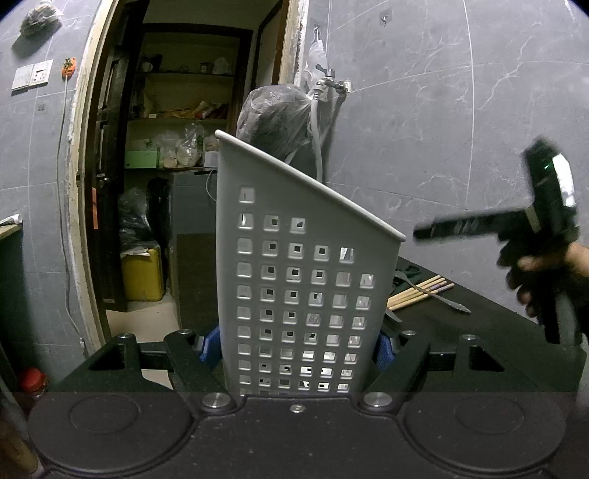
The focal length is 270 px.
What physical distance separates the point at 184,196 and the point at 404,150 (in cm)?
95.1

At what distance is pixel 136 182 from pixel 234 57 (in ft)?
4.117

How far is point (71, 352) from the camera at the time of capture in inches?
29.96

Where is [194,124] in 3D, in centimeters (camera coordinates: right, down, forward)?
(-78.3, -98.2, 180.9)

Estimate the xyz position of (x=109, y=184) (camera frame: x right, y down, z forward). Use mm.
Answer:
(-1083, -400, 1265)

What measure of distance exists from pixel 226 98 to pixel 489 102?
6.438ft

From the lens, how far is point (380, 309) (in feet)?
0.332

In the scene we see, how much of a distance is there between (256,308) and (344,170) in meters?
0.783

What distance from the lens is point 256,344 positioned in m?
0.104

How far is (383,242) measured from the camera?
0.304 ft

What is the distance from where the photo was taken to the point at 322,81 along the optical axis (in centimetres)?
71.6

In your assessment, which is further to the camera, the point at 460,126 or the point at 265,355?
the point at 460,126

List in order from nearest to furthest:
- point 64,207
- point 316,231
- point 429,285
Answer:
point 316,231 < point 429,285 < point 64,207

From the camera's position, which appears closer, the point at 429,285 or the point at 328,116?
the point at 429,285

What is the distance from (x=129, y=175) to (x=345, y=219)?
2.105m

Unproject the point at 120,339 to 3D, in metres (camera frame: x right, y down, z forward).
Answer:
(-0.066, 0.031, 0.082)

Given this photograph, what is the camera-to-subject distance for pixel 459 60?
391mm

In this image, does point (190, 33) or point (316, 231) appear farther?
point (190, 33)

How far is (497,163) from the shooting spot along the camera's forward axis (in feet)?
1.234

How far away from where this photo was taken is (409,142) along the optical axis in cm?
56.9

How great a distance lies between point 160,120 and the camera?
1680 mm

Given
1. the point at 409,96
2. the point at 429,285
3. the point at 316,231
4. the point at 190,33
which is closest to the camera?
the point at 316,231

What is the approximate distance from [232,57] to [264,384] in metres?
2.366
